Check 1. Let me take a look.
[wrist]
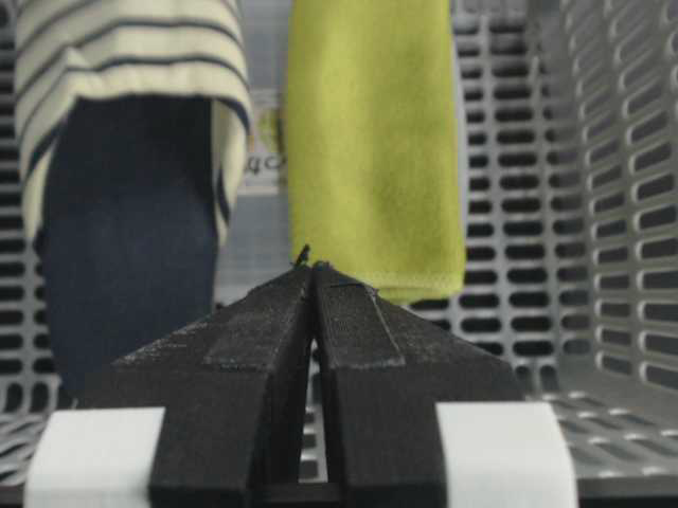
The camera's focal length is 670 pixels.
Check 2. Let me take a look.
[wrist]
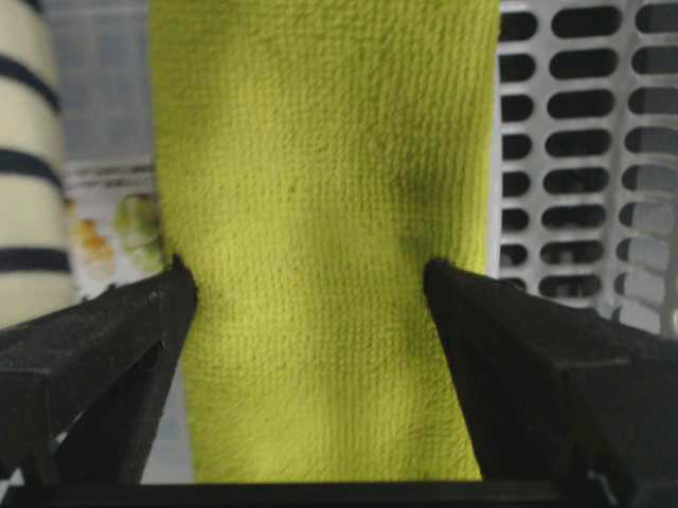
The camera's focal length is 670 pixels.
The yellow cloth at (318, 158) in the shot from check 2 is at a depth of 14 cm.
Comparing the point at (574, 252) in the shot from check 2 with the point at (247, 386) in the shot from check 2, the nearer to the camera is the point at (247, 386) in the shot from check 2.
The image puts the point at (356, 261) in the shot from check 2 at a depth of 15 cm.
